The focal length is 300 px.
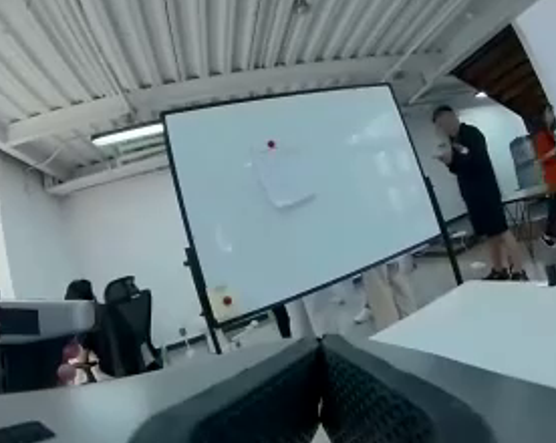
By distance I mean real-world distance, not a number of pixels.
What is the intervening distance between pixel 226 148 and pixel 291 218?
405 mm

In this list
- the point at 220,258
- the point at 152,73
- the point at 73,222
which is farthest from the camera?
the point at 73,222

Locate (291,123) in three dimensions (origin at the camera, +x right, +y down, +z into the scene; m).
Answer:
(0.055, -0.450, 1.358)

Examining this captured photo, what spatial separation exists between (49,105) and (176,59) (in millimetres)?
1401

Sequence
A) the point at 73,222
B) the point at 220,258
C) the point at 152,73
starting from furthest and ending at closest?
the point at 73,222 > the point at 152,73 > the point at 220,258

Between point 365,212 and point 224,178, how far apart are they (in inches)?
26.02

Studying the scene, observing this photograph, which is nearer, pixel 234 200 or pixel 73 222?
pixel 234 200

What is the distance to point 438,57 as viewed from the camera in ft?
11.91

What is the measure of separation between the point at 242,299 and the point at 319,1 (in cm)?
251.1

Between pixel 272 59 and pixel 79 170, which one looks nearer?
pixel 272 59

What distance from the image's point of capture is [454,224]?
4619 mm

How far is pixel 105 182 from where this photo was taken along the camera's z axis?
13.521 feet

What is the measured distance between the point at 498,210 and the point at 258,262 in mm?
2225

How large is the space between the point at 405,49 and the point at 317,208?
3.40 m

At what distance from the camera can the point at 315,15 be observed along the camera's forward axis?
242.1 cm

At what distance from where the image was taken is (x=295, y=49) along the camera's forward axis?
2.94 metres

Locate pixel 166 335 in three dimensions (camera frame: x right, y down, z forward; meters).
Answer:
(-1.535, 1.562, 4.071)

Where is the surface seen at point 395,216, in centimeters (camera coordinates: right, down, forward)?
(57.9, -1.8, 143.3)

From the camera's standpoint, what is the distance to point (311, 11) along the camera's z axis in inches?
93.11

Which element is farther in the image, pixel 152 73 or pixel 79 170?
pixel 79 170

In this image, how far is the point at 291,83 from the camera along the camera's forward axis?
3.51 metres

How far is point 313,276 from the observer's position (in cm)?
128.1

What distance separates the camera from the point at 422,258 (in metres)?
4.72
